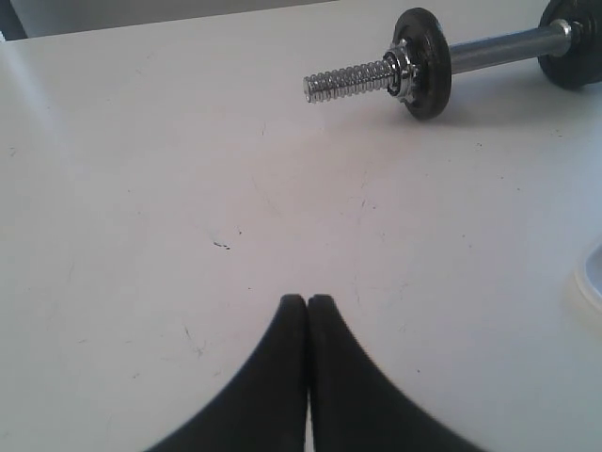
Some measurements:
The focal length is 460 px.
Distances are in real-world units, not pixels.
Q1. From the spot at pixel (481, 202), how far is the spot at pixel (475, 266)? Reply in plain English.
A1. Roughly 2.5 in in a straight line.

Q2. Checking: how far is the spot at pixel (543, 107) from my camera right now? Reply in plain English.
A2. 16.5 in, roughly.

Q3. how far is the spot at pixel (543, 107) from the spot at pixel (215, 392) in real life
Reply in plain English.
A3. They're about 14.5 in apart.

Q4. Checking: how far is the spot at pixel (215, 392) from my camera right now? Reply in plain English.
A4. Somewhere near 9.3 in.

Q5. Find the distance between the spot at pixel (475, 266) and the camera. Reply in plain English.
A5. Estimated at 11.3 in.

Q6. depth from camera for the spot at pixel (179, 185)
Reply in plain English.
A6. Somewhere near 14.7 in.

